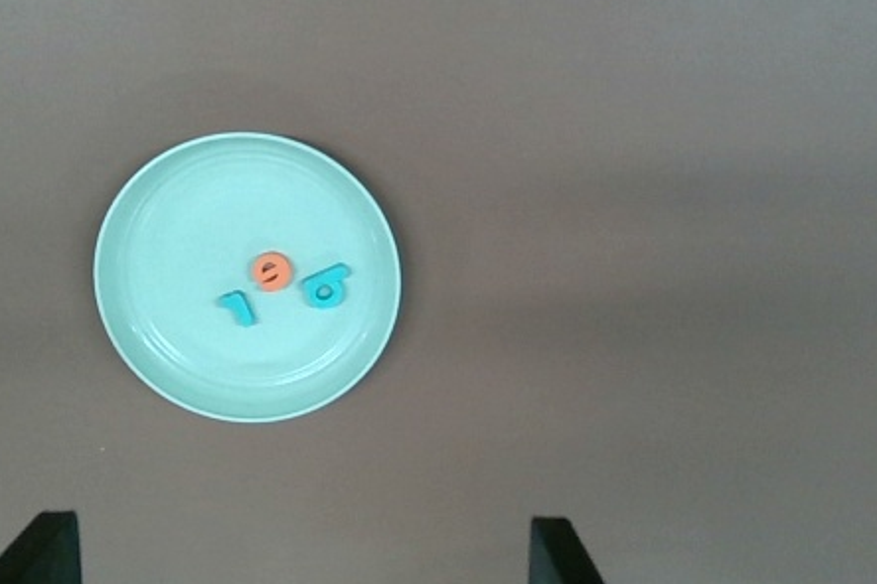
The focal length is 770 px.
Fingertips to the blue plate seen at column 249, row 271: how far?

14.2 inches

